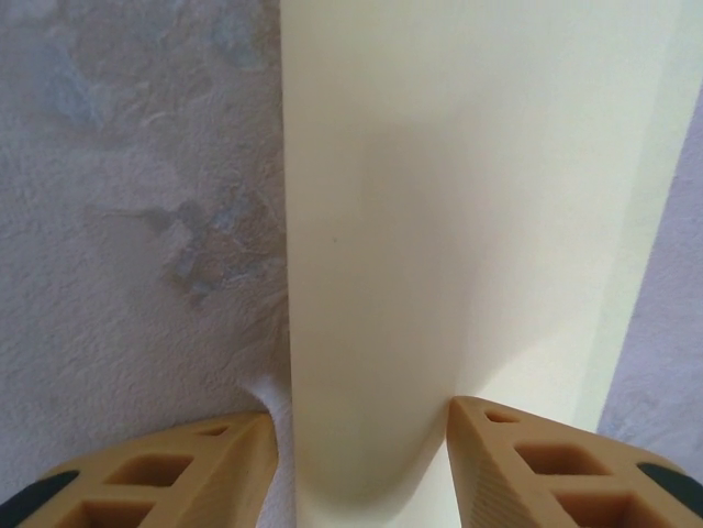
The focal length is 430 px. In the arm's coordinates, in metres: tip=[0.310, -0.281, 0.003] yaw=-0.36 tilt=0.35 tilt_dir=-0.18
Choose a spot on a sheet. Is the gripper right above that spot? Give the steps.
Sheet: pixel (439, 198)
Where the gripper would land: (350, 417)
Error right in the picture ~ 0.008 m
Error up in the picture ~ 0.051 m
Picture right, in the arm's axes = (cos(yaw), sin(yaw)) = (cos(-0.36), sin(-0.36)) = (0.936, -0.352)
Picture up, in the arm's axes = (-sin(yaw), cos(yaw)) = (0.352, 0.936)
Move = error right * picture right + error up * picture up = 0.008 * (0.936, -0.352) + 0.051 * (0.352, 0.936) = (0.025, 0.045) m
Target = tip + move = (0.310, -0.281) + (0.025, 0.045) = (0.335, -0.236) m
Length of the move = sqrt(0.025**2 + 0.045**2) = 0.051 m
Lined up (within 0.02 m)? 0.051 >= 0.02, so no
